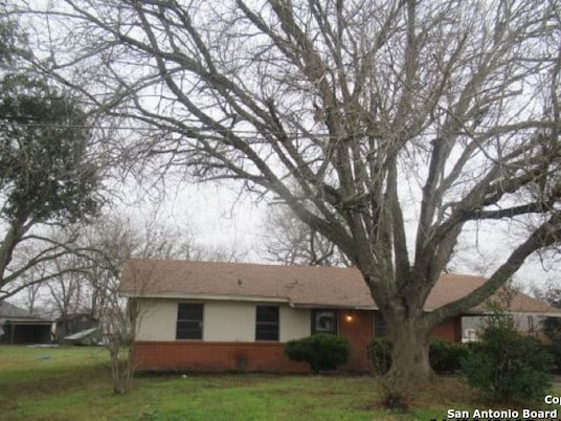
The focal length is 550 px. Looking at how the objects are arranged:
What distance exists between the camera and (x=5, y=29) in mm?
12294

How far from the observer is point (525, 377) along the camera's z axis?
1164 centimetres

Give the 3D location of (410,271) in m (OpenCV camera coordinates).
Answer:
(3.45, 1.62, 14.57)

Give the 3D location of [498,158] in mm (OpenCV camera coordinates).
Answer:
(3454, -820, 8651)

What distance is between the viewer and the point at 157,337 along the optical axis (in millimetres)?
19672

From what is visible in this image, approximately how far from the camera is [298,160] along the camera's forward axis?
10908mm

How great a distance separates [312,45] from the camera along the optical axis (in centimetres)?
1026

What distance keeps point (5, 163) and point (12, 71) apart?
200 centimetres

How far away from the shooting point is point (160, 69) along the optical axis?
13.1m

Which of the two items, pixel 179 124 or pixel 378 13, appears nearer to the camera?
pixel 378 13

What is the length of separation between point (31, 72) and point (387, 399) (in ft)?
33.3

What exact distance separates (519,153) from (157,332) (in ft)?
46.8

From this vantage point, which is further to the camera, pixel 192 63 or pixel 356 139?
pixel 192 63

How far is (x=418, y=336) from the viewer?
46.7ft

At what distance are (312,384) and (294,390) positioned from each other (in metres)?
1.54

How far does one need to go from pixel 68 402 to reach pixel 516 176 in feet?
36.5

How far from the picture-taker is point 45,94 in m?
12.8

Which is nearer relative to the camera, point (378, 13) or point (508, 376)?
point (378, 13)

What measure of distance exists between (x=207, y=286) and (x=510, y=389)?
1165 centimetres

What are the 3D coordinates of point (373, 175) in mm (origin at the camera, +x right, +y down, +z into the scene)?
(1613, -610, 9600)

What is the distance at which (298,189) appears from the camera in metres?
14.4
